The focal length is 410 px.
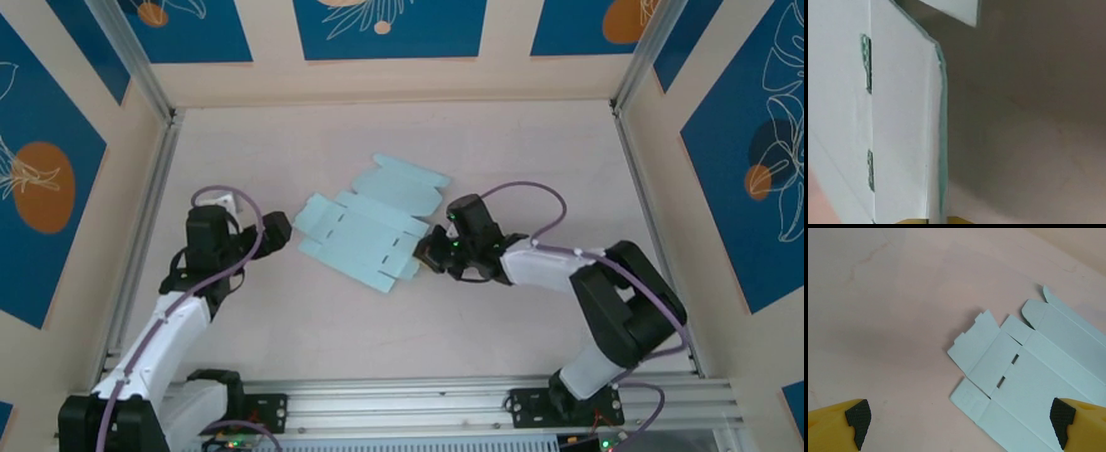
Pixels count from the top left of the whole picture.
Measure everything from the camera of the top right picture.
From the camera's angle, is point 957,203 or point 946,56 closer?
point 946,56

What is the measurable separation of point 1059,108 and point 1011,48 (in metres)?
0.023

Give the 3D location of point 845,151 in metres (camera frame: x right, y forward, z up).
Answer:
(-0.053, 0.191, -0.019)

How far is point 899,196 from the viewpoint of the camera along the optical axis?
0.494ft

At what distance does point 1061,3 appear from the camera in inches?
4.19

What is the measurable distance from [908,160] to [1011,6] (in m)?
0.059

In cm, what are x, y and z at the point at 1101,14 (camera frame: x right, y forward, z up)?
(3.5, 10.0, 2.4)

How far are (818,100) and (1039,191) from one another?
12.3cm

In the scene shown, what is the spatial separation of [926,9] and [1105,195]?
82 mm

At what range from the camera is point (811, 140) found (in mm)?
231

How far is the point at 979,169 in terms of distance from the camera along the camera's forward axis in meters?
0.148

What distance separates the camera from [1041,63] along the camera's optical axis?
0.116 meters

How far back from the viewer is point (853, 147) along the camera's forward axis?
180 millimetres

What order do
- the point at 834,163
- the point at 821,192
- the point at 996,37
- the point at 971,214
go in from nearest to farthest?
1. the point at 996,37
2. the point at 971,214
3. the point at 834,163
4. the point at 821,192

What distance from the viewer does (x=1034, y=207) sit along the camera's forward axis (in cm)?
13.5

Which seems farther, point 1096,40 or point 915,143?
point 915,143

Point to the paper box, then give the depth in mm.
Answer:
(824,23), 168 mm

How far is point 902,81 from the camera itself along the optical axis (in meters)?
0.124
